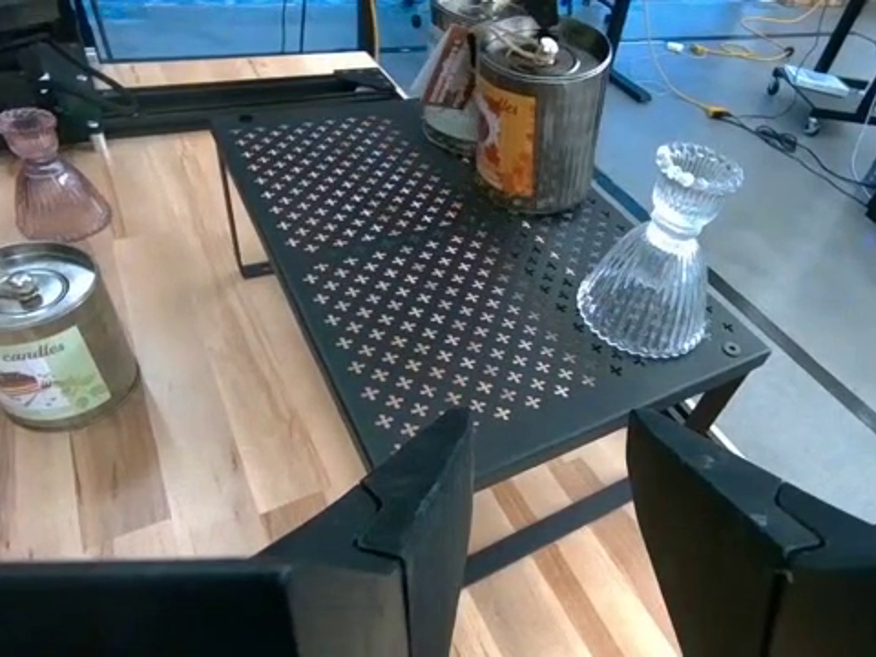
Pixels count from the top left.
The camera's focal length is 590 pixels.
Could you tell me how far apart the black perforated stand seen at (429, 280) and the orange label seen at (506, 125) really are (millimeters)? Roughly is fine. 99 mm
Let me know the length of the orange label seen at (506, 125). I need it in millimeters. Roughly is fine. 58 mm
